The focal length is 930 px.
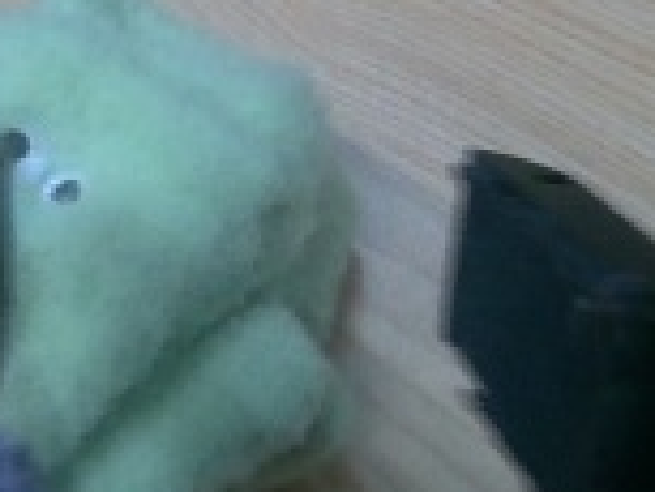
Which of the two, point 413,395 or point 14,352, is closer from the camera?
point 14,352

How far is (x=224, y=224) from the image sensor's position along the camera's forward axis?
0.418 ft

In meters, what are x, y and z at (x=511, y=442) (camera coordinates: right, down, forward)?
(0.016, 0.018, 0.093)

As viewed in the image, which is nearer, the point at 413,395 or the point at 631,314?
the point at 631,314

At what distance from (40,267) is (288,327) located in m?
0.04

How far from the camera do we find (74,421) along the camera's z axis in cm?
12.4

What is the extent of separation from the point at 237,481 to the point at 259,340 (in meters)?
0.02

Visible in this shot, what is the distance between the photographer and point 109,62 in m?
0.14

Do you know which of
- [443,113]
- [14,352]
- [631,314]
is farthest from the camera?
[443,113]

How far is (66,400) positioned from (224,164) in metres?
0.04

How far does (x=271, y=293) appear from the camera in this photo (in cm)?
13.7

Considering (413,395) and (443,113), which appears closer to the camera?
(413,395)

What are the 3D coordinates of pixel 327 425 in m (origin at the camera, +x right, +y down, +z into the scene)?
(-0.001, 0.029, 0.155)

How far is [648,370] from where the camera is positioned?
7.7cm

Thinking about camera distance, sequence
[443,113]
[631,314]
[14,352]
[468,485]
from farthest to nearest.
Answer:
[443,113] → [468,485] → [14,352] → [631,314]

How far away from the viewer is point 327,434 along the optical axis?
0.15m

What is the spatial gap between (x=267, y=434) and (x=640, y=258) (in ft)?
0.20

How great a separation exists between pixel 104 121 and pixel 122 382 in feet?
0.12

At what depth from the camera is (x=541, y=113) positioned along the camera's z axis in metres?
0.19

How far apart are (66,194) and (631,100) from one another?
0.11 m

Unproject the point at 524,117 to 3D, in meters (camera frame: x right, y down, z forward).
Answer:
(0.036, -0.025, 0.187)

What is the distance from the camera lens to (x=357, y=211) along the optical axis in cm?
17.9

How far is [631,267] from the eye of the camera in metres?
0.08
